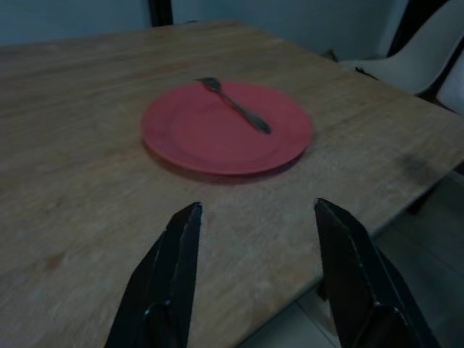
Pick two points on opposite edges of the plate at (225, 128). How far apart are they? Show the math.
Actual span: about 20.0 cm
Edge pixels: (141, 128), (312, 128)
Span in pixels = 312 - 141 = 171 px
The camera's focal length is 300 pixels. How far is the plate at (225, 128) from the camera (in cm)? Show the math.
Depth = focal length * actual span / span in pixels = 300 * 20.0 / 171 = 35.1 cm
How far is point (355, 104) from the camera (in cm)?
43.7
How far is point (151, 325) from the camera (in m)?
0.06
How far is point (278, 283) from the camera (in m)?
0.21
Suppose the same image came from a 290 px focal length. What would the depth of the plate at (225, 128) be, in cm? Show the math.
Depth = focal length * actual span / span in pixels = 290 * 20.0 / 171 = 33.9 cm
